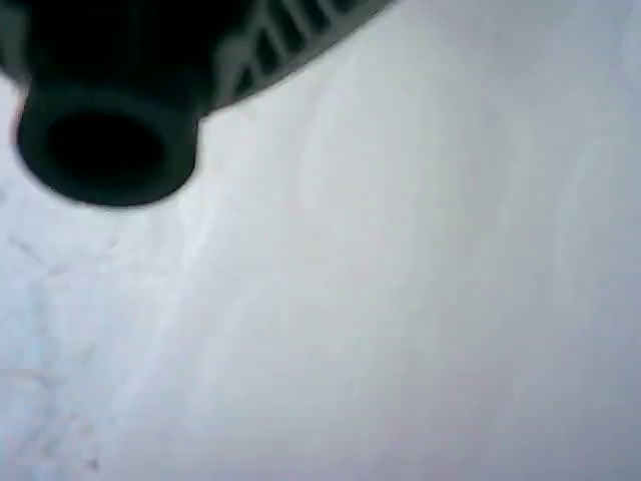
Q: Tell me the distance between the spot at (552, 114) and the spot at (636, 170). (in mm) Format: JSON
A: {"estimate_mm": 55}
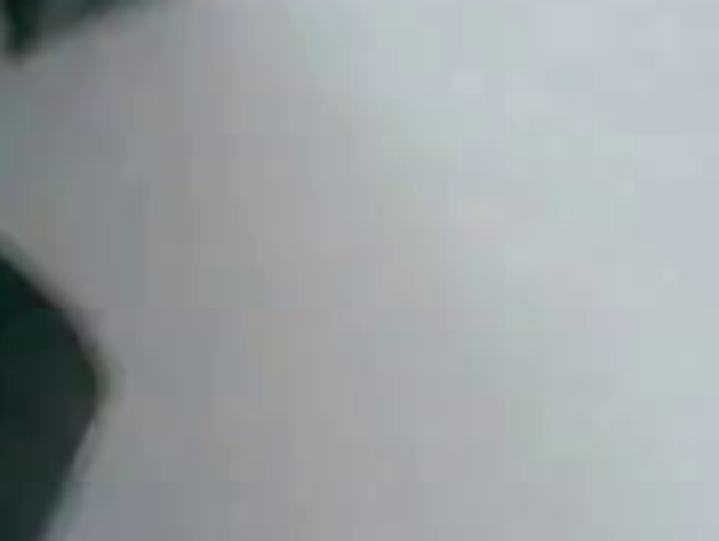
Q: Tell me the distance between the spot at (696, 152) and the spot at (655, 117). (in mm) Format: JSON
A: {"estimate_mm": 6}
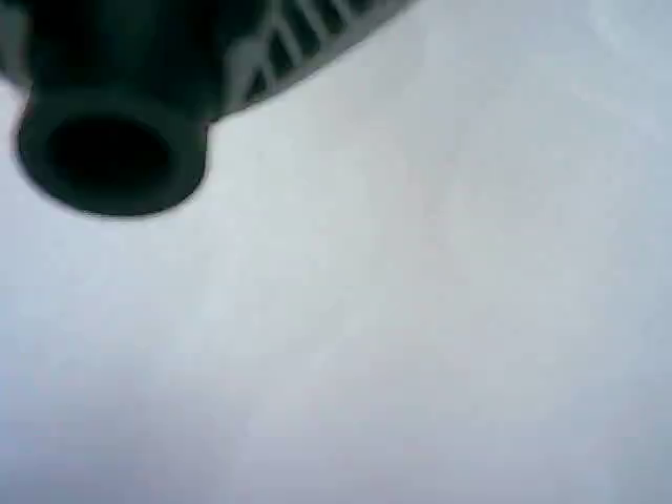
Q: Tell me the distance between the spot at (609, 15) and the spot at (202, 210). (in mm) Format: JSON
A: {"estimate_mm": 164}
